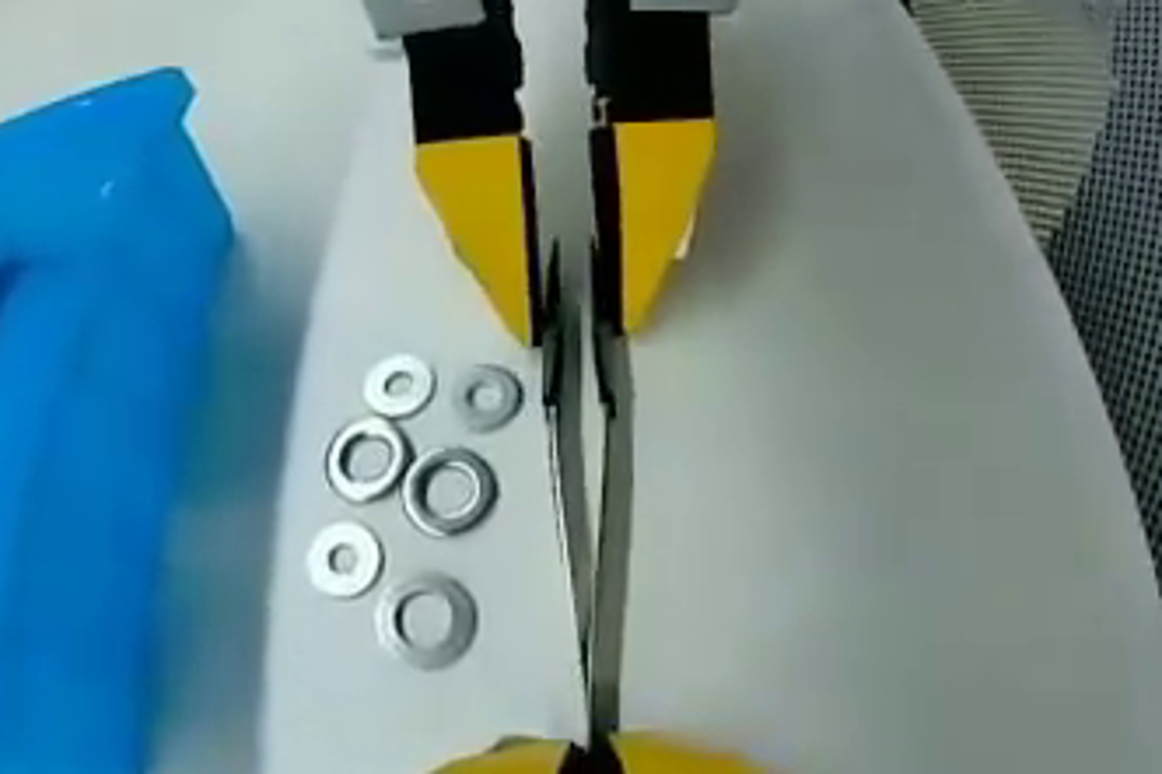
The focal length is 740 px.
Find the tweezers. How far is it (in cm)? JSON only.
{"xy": [614, 502], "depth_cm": 14.7}
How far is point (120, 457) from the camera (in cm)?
12.9
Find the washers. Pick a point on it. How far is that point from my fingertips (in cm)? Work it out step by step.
Where the fingertips would meet: pixel (609, 753), depth ~ 11.6 cm
Washers: pixel (414, 499), depth ~ 14.7 cm
Ahead = object depth - fingertip depth = 14.7 - 11.6 = 3.1 cm
Right of the fingertips ~ -3.9 cm
Down from the fingertips ~ -4.0 cm
Total distance = sqrt(ahead**2 + right**2 + down**2) = sqrt(3.1**2 + (-3.9)**2 + (-4.0)**2) = 6.4 cm
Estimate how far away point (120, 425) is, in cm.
13.0
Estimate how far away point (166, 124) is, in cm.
14.0
